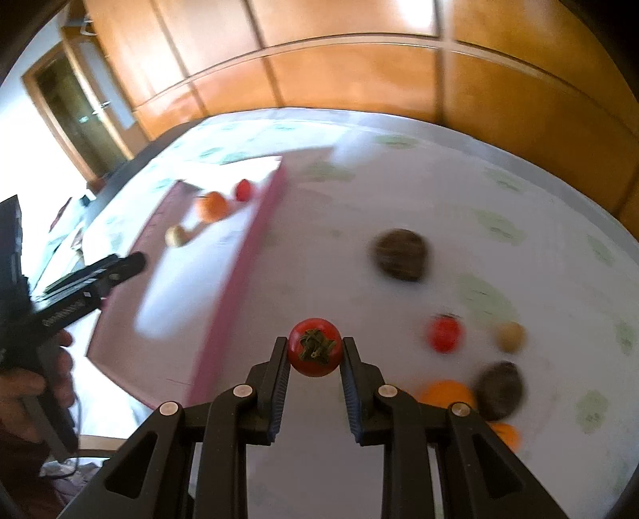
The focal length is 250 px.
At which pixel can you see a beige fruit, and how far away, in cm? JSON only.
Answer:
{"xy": [511, 336], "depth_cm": 13.6}

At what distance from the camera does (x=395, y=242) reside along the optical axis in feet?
0.615

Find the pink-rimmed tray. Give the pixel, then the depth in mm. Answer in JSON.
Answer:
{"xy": [248, 255], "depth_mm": 222}

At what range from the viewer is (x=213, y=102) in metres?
0.582

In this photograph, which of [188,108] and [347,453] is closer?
[347,453]

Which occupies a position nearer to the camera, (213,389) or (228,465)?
(228,465)

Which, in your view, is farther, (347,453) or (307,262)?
(307,262)

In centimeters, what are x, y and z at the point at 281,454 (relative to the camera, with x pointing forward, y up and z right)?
(14.1, -12.5, -2.3)

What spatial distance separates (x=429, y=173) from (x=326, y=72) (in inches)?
12.42

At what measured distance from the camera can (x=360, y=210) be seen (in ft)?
0.792

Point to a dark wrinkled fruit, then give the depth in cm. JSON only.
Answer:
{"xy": [399, 253], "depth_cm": 18.3}

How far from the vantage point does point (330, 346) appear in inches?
4.00

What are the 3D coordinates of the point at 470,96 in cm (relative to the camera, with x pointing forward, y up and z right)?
(24.4, 28.6, 24.5)

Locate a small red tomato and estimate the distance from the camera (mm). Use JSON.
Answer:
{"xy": [443, 333], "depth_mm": 148}

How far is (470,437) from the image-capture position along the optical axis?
5.1 centimetres

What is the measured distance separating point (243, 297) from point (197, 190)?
230 mm

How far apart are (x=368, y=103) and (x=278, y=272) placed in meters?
0.385

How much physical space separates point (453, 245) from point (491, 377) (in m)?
0.125

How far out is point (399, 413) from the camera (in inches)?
2.64

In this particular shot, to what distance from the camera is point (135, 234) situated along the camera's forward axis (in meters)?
0.336

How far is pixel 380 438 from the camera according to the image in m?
0.066
